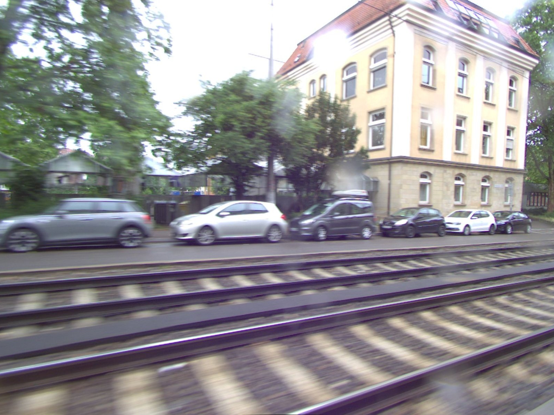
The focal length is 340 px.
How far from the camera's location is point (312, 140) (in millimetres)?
16972

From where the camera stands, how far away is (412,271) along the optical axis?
7418 millimetres

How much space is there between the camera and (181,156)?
14469 millimetres

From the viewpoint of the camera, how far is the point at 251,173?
19277mm

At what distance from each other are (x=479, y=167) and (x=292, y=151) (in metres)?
19.3

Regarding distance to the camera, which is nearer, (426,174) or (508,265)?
(508,265)

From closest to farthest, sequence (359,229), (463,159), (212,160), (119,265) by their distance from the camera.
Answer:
(119,265) → (359,229) → (212,160) → (463,159)

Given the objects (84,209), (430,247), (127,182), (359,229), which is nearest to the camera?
(84,209)

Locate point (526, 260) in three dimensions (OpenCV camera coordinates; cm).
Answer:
(664, 137, 885)

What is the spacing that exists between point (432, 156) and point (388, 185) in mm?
4261

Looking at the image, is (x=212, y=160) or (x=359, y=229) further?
(x=212, y=160)

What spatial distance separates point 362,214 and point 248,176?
611 centimetres

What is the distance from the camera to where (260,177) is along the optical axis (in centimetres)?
1955

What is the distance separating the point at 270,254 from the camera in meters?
8.23

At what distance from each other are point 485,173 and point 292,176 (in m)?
18.7

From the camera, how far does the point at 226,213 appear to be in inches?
465

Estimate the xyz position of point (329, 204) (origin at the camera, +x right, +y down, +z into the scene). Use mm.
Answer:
(2228, -135, 14221)

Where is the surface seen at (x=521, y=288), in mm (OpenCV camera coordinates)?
(4659, 1486, 6348)

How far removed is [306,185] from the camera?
18462mm

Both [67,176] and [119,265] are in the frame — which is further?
[67,176]

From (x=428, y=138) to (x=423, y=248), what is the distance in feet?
51.9

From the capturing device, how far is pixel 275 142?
15779 millimetres

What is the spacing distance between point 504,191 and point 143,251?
2649 centimetres
